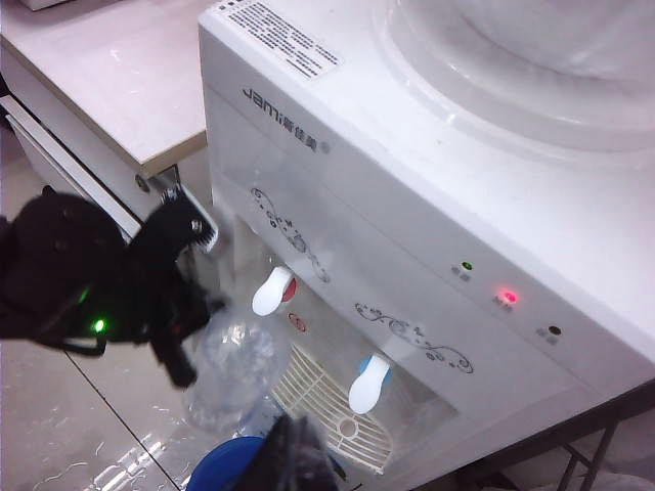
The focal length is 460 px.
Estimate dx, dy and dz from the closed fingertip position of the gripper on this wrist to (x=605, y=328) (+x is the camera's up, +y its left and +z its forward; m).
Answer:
(0.002, -0.121, 0.097)

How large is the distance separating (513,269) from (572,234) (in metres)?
0.03

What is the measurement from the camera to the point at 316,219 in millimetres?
292

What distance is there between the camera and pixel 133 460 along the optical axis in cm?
96.3

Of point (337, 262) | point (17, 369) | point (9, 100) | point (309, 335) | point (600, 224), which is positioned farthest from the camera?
point (17, 369)

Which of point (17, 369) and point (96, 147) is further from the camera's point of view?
point (17, 369)

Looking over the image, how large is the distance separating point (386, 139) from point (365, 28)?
8.8 cm

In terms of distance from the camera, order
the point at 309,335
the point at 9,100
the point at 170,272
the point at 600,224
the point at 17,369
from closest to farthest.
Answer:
the point at 600,224 < the point at 170,272 < the point at 309,335 < the point at 9,100 < the point at 17,369

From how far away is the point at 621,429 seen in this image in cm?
56.3

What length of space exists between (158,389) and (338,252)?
91.2 cm

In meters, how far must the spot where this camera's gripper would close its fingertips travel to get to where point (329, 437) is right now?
0.45

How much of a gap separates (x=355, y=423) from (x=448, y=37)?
16.18 inches

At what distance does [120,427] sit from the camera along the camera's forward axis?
994 millimetres

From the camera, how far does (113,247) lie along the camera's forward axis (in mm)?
293

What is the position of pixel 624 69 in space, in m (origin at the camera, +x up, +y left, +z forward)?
(0.079, -0.132, 0.211)

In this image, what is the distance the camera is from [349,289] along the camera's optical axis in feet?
1.02

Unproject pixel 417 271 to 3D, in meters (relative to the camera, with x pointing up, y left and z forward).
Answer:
(-0.015, -0.045, 0.251)

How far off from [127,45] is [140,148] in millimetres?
169

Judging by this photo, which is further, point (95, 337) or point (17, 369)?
point (17, 369)

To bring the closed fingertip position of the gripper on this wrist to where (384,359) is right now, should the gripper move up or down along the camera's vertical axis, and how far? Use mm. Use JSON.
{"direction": "down", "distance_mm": 47}

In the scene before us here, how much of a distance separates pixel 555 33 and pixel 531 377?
0.16 meters

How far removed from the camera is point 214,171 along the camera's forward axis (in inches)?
14.23

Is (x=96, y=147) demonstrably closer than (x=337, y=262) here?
No

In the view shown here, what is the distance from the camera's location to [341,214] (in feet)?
0.89

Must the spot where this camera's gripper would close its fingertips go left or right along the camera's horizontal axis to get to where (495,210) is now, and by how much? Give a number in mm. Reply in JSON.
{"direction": "right", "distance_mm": 84}

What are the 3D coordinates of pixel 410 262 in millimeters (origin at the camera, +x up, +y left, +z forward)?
(-10, -42, 250)

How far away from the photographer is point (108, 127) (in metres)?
0.48
